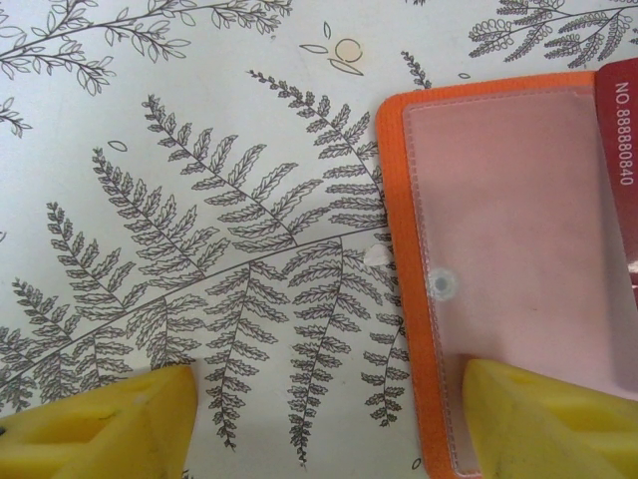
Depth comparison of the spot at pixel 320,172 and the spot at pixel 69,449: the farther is the spot at pixel 320,172.
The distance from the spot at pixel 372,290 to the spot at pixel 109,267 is 68 millimeters.
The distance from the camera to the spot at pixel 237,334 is 98 millimeters.
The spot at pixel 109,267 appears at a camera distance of 99 millimeters.
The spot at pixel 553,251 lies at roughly 102 millimeters from the camera.
